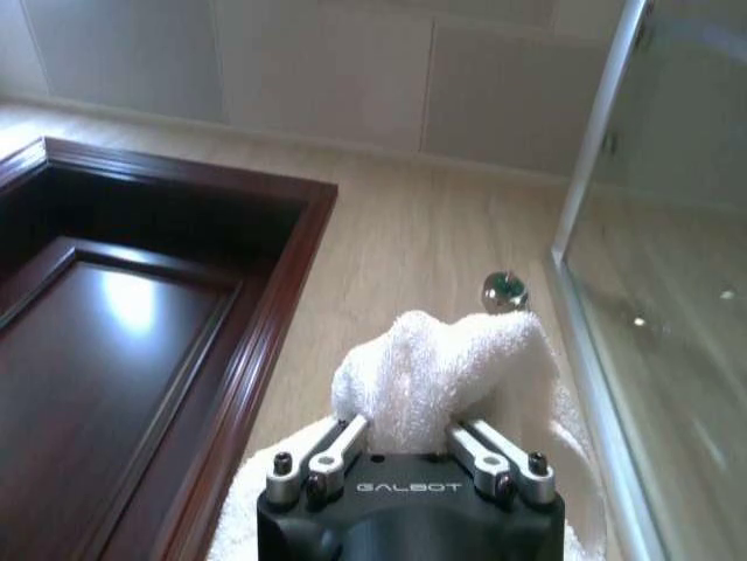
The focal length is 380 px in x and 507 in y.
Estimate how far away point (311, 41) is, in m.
1.038
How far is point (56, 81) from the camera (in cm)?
118.1
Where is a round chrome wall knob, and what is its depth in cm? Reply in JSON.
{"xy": [505, 291], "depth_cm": 78.3}
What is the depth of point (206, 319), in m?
0.834
